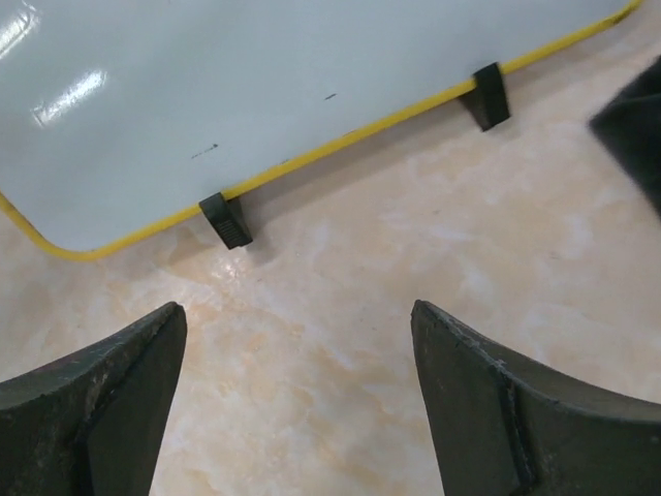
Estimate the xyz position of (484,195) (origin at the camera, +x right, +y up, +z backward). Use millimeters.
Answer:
(85, 29, -250)

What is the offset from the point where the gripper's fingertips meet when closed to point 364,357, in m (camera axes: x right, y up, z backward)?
(0.028, -0.036, -0.087)

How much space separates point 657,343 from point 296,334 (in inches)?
6.95

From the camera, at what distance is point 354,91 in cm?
22.6

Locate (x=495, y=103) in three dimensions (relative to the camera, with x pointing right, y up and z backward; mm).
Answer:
(86, 75, -237)

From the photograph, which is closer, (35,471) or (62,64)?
(35,471)

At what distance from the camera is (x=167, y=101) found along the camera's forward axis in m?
0.21

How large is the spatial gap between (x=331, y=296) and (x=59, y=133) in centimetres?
15.8

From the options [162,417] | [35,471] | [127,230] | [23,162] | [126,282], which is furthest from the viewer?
[126,282]

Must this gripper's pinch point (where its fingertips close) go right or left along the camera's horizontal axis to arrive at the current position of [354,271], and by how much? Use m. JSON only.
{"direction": "right", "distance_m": 0.024}

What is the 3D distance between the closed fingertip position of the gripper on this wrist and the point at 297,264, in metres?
0.11

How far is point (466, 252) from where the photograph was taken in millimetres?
243

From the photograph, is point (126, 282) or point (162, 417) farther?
point (126, 282)

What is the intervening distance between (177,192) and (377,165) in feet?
0.38

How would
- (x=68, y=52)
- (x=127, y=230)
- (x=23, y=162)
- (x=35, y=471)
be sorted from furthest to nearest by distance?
(x=127, y=230) → (x=23, y=162) → (x=68, y=52) → (x=35, y=471)

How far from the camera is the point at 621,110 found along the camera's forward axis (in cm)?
23.5

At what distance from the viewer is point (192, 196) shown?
23.6 cm

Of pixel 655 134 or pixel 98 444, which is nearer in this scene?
pixel 98 444

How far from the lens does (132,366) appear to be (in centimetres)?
9.9

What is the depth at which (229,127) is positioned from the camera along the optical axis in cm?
22.2

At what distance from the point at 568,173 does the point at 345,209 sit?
0.12m

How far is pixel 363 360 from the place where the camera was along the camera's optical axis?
0.24m

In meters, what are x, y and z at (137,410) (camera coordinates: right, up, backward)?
(-0.045, -0.038, -0.102)

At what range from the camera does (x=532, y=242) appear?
239 millimetres

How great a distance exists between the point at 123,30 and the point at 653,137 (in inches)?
10.14

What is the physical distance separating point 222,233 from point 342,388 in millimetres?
103

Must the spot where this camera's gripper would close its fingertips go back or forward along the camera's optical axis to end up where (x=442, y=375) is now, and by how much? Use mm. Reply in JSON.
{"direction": "back", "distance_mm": 33}
